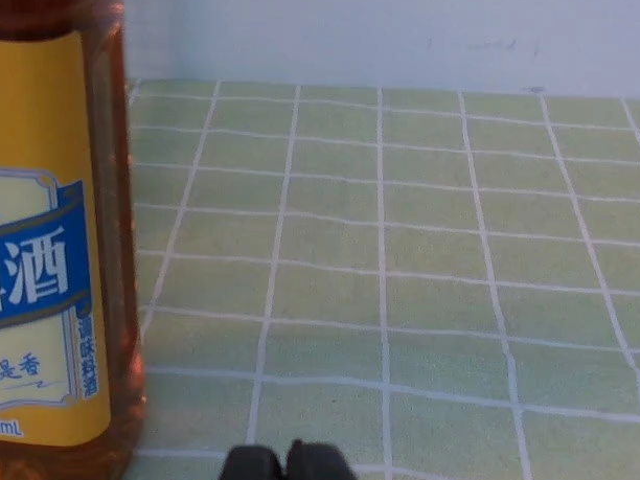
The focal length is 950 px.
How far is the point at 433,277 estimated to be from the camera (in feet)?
1.404

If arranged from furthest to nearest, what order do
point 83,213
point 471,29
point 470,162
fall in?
1. point 471,29
2. point 470,162
3. point 83,213

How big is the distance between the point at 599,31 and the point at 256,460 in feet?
1.710

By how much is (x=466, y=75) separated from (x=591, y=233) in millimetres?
162

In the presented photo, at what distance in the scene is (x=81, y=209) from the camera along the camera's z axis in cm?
23.4

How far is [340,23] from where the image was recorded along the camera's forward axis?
22.47 inches

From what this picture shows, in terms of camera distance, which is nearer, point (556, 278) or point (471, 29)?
point (556, 278)

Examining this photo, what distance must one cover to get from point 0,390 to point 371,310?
18.2cm

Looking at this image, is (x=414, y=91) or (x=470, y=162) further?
(x=414, y=91)

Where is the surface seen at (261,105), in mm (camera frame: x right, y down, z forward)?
(-34, -80, 561)

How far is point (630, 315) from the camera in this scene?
41.5 centimetres

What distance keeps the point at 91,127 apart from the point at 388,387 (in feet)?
0.587

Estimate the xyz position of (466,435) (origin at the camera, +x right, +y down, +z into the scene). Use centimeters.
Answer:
(5.3, 7.1, 34.5)

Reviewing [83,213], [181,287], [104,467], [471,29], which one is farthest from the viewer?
[471,29]

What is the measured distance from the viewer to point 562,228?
0.472 m

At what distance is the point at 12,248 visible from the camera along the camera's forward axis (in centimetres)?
23.2

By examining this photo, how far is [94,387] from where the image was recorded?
268 mm

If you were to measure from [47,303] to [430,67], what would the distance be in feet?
1.283

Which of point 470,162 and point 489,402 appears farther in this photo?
point 470,162

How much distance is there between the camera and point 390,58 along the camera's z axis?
0.584 meters

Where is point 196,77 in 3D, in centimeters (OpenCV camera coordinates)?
(-7.7, -10.1, 58.7)

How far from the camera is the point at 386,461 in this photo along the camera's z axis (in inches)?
13.04

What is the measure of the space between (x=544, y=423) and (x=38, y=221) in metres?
0.210
